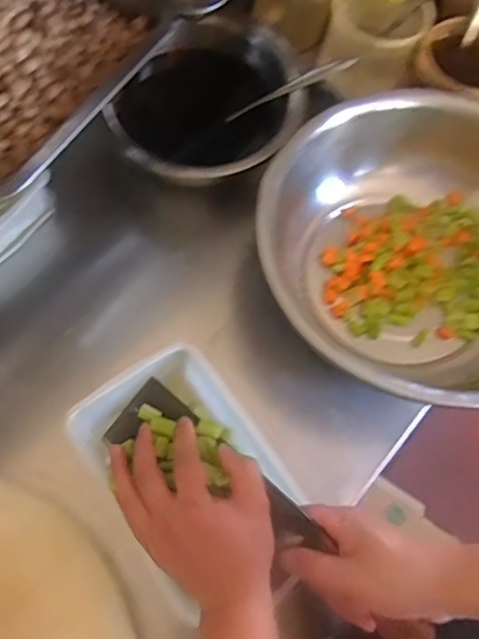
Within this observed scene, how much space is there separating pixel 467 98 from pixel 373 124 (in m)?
0.114

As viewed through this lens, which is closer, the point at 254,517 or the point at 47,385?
the point at 254,517

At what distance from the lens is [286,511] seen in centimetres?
50.9

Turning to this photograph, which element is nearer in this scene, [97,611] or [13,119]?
[13,119]

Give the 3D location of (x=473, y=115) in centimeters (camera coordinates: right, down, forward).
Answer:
(27.9, -24.8, 75.0)

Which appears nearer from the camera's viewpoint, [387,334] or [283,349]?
[387,334]

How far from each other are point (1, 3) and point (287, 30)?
0.485 meters

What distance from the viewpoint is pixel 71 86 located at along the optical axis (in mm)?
543

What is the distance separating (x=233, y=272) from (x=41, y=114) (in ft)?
1.381

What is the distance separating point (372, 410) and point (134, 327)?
368mm

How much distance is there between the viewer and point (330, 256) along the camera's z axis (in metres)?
0.798

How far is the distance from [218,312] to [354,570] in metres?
0.479

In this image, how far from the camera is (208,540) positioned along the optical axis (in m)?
0.457

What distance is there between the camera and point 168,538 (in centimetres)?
46.3

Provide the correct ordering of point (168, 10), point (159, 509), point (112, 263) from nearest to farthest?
point (159, 509)
point (168, 10)
point (112, 263)

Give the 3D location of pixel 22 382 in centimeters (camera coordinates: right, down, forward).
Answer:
(-29.6, 8.7, 73.5)

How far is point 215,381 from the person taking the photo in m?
0.641

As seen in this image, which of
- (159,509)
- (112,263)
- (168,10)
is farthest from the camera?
(112,263)

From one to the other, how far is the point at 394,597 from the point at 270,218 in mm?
388

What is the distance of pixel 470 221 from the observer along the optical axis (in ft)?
2.765

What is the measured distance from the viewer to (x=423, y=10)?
0.831m

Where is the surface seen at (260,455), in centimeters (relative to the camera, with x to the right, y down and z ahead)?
(2.0, 14.9, 62.1)

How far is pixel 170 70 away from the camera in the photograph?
79.8cm
